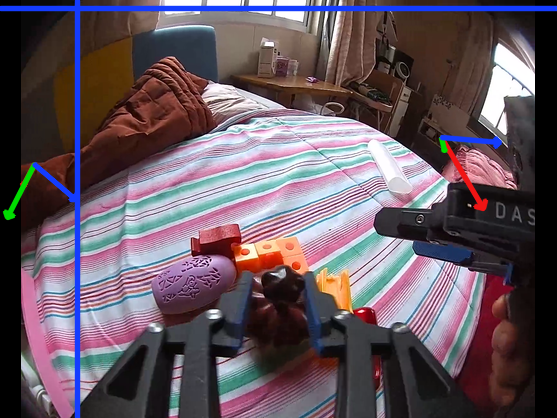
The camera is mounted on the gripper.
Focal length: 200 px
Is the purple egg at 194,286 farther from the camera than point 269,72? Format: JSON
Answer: {"value": false}
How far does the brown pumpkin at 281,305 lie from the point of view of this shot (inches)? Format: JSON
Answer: {"value_in": 4.2}
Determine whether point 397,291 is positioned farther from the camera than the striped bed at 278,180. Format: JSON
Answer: {"value": false}
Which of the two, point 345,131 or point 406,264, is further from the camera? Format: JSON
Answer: {"value": "point 345,131"}
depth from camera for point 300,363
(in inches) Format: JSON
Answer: {"value_in": 4.9}
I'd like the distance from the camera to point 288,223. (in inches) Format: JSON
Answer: {"value_in": 8.7}
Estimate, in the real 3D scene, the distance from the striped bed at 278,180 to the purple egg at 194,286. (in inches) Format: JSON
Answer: {"value_in": 7.3}
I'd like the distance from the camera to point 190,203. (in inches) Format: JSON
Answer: {"value_in": 8.8}
